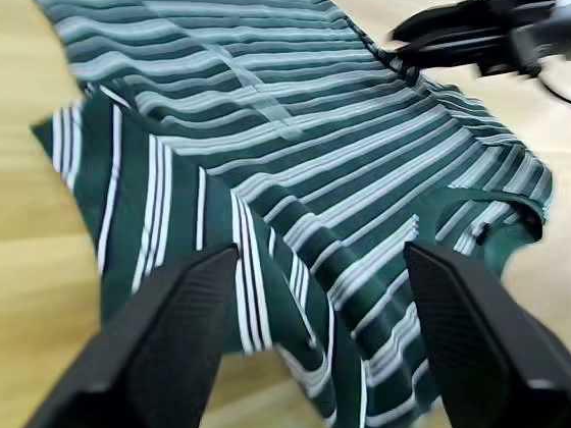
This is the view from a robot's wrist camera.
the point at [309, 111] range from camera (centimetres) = 26
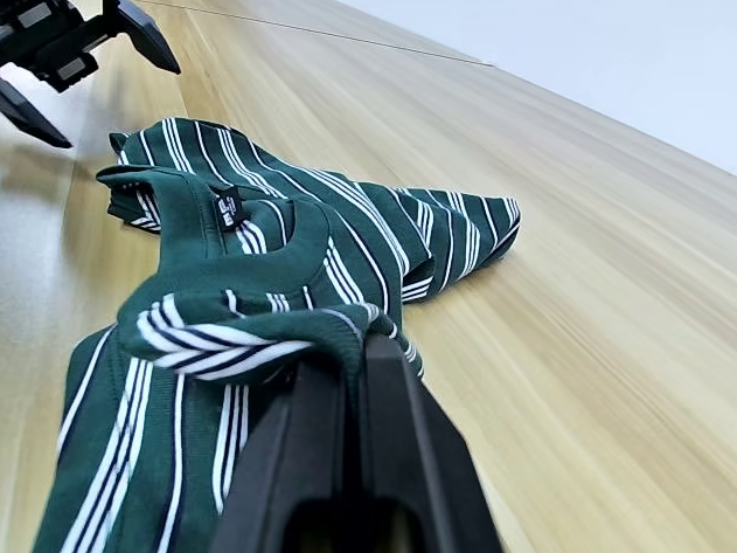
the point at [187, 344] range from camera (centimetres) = 8
